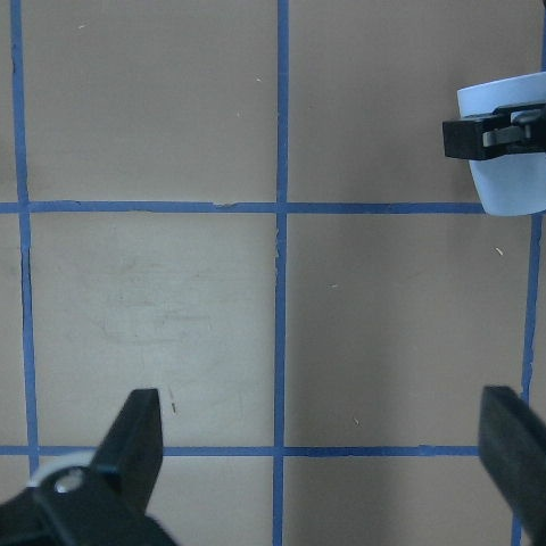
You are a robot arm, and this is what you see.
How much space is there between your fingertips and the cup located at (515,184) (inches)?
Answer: 12.8 inches
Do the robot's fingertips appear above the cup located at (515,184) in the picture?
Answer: no
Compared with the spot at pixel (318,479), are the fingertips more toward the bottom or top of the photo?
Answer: top
